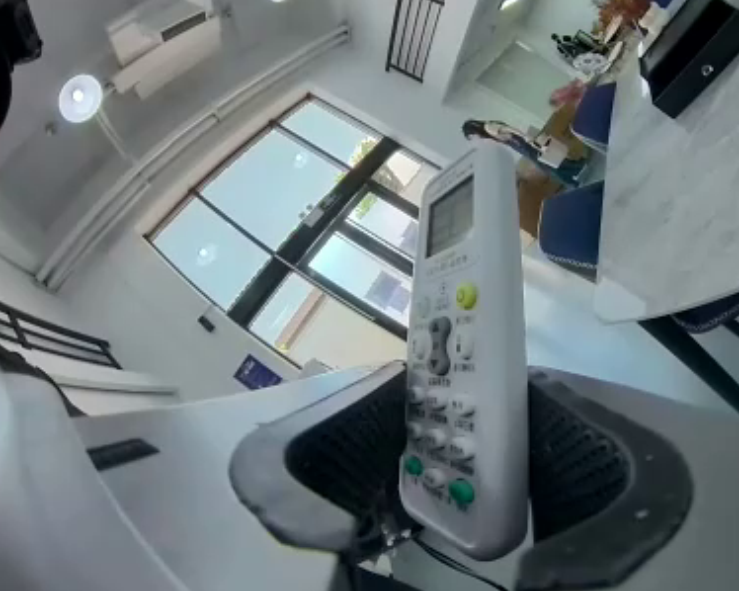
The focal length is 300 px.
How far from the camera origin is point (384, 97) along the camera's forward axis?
14.179 ft

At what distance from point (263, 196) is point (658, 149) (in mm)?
4473

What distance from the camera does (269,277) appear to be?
12.822ft

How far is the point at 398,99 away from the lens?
169.70 inches

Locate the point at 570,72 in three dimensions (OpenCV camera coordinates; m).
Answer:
(3.947, -4.551, 4.072)

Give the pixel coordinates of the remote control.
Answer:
[469,338]

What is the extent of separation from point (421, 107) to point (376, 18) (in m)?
1.751

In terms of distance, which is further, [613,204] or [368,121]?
[368,121]

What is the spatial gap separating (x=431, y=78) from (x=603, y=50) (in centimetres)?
307.6

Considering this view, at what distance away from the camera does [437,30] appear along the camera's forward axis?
334.0cm

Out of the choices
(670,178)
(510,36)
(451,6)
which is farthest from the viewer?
(510,36)

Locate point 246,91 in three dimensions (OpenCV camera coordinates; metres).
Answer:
(-2.060, -2.904, 3.933)

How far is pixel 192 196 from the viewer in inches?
163.52

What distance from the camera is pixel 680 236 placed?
0.802ft

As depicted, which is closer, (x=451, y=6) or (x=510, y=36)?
(x=451, y=6)

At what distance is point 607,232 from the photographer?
44.0 centimetres

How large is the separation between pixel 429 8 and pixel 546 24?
114.57 inches

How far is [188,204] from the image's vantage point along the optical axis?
412.4 centimetres
